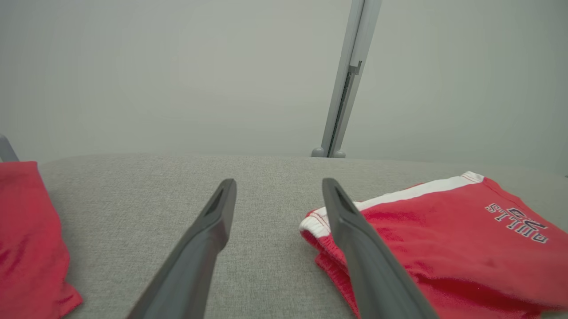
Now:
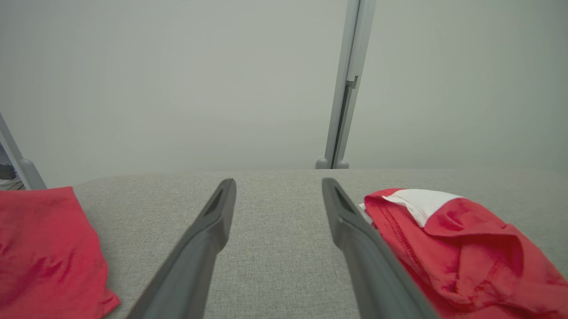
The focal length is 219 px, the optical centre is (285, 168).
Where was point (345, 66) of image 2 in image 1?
[349, 51]
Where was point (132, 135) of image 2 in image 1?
[115, 112]
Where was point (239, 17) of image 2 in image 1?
out of view
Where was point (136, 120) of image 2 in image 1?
[120, 96]
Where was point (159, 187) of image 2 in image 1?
[140, 167]
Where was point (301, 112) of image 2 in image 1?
[300, 96]
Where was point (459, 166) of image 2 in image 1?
[456, 163]
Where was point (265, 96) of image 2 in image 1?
[262, 77]
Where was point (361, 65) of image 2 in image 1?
[366, 50]
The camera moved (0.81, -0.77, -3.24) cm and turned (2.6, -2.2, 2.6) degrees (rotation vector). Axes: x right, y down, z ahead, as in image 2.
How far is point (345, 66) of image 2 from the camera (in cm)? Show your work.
Match in image 1: (349, 51)
Lens distortion: small
Corrected for the turn = (349, 51) rotated by (-2.6, 2.2, -2.6) degrees = (352, 59)
Parallax in x = 352 - 345 = 7 px, too small to triangulate
Depth ~ 60.6 cm
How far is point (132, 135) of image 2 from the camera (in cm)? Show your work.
Match in image 1: (115, 112)
Lens distortion: small
Corrected for the turn = (115, 112) rotated by (-2.6, 2.2, -2.6) degrees = (128, 131)
Parallax in x = 128 - 132 = -4 px, too small to triangulate
Depth ~ 64.9 cm
